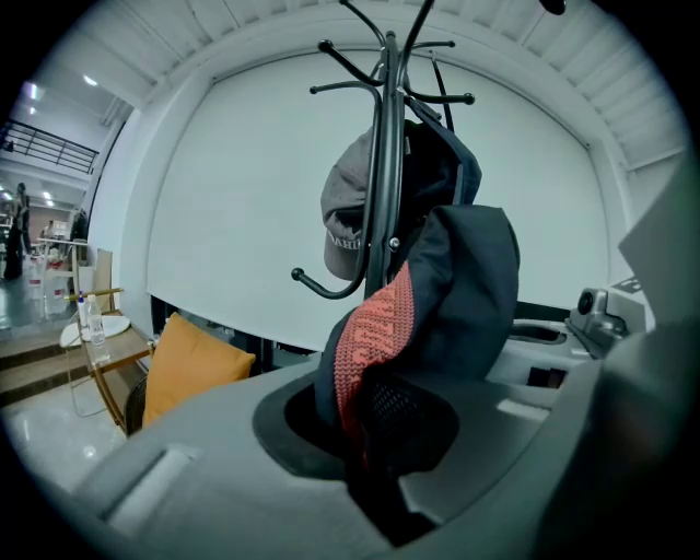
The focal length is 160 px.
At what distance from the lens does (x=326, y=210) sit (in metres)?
0.226

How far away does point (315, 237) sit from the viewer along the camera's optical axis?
0.576 m

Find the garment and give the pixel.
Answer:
(426, 316)

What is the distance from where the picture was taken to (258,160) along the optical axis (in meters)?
0.599

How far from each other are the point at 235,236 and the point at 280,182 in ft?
0.966

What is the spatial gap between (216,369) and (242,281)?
1.141ft

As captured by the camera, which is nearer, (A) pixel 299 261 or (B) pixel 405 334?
(B) pixel 405 334

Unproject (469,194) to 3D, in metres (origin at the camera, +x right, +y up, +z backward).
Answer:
(0.143, 0.099, -0.159)

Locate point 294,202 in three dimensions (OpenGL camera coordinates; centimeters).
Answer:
(-21.0, 28.6, -58.2)

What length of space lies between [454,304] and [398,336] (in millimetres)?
46

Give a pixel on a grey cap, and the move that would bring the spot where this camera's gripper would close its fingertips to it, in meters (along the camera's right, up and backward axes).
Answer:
(347, 213), offset (-0.012, 0.144, -0.116)

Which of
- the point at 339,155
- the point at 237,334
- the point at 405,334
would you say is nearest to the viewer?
the point at 405,334

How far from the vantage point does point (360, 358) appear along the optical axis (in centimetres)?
7.3

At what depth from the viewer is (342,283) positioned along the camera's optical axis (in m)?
0.571

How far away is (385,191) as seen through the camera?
0.176m

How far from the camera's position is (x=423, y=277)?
95mm

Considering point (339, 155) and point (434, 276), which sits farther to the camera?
point (339, 155)

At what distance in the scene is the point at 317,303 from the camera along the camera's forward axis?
1.891 feet

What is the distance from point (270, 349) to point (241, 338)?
0.234 metres
